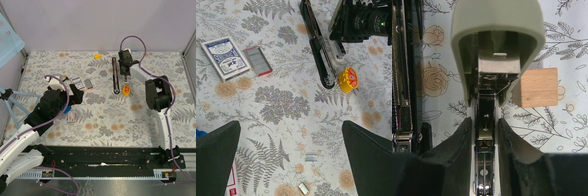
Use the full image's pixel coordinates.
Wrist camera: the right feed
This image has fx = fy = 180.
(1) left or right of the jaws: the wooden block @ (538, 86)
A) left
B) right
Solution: B
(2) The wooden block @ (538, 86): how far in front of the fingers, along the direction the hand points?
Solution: 1.2 cm
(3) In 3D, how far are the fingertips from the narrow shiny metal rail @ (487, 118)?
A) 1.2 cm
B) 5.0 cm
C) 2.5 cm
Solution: C
